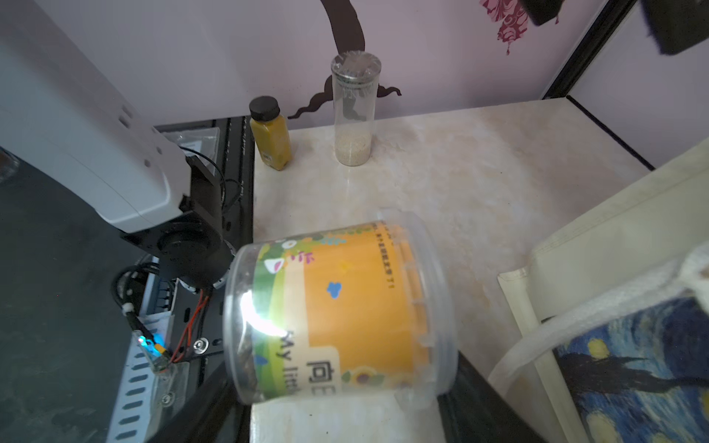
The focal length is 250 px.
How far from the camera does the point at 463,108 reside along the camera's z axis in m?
0.62

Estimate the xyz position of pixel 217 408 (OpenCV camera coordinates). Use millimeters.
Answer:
(-35, 49, 67)

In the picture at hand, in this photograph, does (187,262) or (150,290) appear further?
(150,290)

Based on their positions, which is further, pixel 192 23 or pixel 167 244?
pixel 192 23

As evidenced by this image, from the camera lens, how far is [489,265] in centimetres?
35.4

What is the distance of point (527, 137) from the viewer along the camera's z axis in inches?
20.26

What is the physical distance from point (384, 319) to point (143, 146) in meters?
0.21

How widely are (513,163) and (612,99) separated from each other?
0.30 metres

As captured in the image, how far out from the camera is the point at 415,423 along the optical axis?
255 millimetres

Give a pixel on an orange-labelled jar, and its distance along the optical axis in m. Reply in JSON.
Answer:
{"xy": [337, 307], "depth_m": 0.070}

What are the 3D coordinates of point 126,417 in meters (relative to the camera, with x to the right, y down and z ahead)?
(-0.222, 0.191, 0.251)

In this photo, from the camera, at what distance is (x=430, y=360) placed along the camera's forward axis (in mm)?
69

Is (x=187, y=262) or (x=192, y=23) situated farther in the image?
(x=192, y=23)

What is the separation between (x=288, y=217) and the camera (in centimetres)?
39.3

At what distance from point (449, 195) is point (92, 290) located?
0.53 m

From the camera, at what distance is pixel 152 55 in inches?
17.02

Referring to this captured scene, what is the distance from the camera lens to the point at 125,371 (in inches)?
10.74

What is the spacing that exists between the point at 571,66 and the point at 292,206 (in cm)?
69.4
